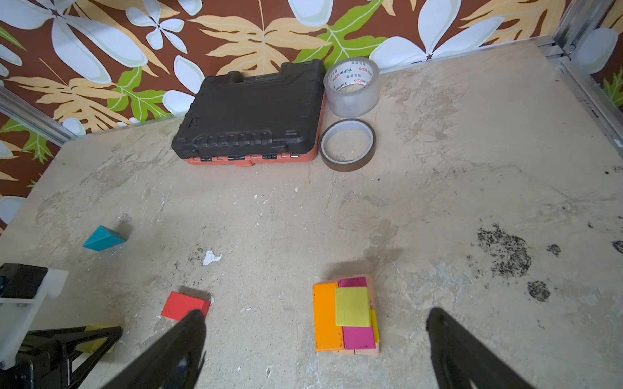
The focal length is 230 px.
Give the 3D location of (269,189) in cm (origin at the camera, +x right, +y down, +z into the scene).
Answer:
(-7.0, -0.7, 38.1)

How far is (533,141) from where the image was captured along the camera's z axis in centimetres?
30.4

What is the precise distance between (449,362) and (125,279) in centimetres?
46.3

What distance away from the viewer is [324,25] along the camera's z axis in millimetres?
410

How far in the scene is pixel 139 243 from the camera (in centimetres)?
40.1

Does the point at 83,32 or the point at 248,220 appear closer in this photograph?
the point at 248,220

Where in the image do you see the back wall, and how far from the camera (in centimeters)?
(236, 34), 43.1 centimeters

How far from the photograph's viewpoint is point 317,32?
421 mm

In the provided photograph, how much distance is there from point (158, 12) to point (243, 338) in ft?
1.715

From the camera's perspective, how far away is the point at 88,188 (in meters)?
0.512

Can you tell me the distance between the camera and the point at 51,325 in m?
0.371

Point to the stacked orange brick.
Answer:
(328,325)

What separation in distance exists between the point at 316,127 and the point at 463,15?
0.317m

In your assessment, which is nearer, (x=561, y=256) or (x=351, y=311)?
(x=351, y=311)

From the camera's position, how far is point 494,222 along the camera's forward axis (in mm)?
272

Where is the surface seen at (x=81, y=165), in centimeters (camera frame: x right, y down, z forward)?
(-56.2, -6.6, 56.2)

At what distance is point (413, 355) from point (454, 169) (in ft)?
0.738

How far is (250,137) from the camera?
36.4cm

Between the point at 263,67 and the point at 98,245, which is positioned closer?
the point at 98,245
